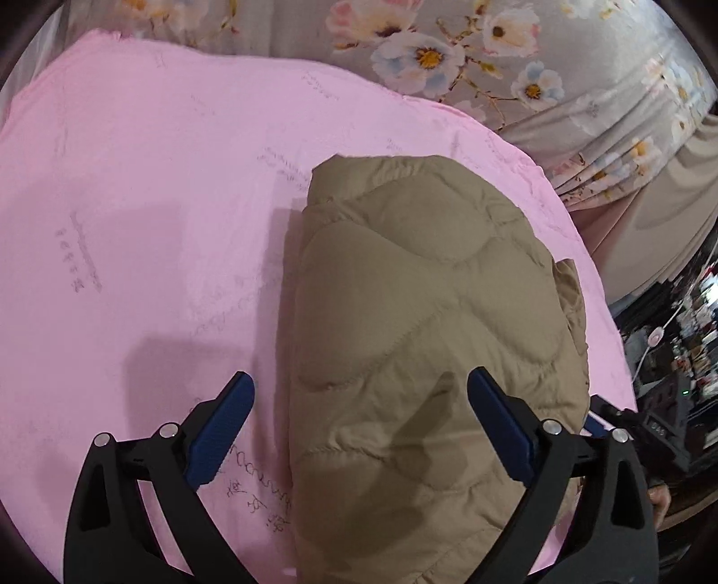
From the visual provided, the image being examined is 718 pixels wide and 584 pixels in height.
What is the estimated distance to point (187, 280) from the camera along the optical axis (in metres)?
0.176

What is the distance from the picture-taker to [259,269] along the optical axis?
0.206 meters

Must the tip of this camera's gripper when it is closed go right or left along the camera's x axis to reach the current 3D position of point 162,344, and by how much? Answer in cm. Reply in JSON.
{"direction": "left", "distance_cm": 13.1}

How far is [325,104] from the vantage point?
39.7cm

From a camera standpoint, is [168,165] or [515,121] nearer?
[168,165]

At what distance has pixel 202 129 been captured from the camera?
0.885 feet

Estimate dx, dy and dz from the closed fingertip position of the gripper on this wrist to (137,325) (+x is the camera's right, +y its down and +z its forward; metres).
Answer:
(-0.152, -0.012, 0.013)

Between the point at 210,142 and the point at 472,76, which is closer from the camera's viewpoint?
the point at 210,142

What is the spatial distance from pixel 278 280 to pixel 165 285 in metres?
0.090

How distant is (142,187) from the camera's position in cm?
19.3

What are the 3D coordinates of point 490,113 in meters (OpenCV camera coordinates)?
(0.369, -0.498, 0.587)

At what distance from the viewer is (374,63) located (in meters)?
0.484

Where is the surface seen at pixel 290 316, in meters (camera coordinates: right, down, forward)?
(-0.051, 0.018, 0.200)

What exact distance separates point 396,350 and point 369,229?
2.99 inches

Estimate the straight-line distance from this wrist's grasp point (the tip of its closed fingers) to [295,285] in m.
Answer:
0.106

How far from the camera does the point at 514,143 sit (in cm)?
65.9

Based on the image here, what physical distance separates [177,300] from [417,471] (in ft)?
0.603

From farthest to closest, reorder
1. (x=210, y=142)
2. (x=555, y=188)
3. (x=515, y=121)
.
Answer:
(x=555, y=188) → (x=515, y=121) → (x=210, y=142)

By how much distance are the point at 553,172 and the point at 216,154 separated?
973 mm

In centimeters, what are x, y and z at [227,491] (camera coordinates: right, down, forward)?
(-8.0, 12.2, 12.1)

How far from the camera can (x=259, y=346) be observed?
0.178 m

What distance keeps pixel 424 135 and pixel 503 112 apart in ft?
1.124

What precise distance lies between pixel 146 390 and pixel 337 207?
0.176 m

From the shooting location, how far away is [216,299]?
180 millimetres

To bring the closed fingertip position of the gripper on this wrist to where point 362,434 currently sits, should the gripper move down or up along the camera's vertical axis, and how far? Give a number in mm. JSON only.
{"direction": "down", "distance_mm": 31}

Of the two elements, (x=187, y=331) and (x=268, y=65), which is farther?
(x=268, y=65)

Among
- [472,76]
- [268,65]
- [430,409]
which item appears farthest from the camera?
[472,76]
